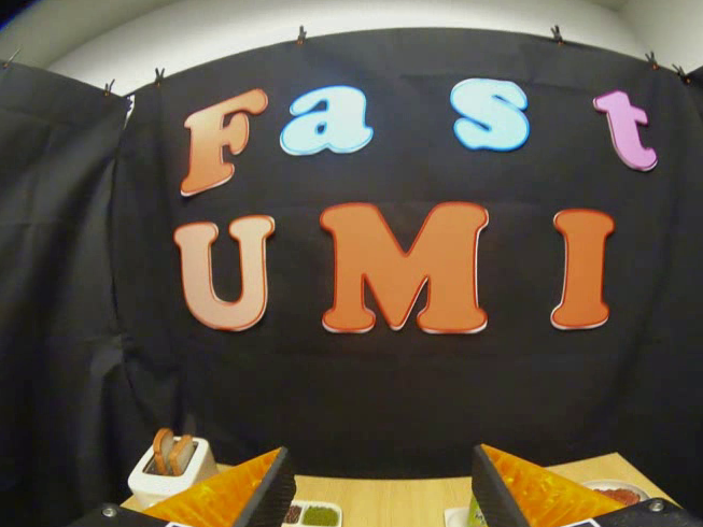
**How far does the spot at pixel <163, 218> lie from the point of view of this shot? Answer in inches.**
Roughly 33.9 inches

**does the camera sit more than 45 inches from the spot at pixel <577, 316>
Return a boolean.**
False

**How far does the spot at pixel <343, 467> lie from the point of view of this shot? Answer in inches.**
Roughly 30.1 inches

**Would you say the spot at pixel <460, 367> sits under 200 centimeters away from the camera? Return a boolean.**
True

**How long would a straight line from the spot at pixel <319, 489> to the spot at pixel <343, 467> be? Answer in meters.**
Roughly 0.168 meters

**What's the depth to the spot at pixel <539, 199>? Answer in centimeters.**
Roughly 66.8 centimeters

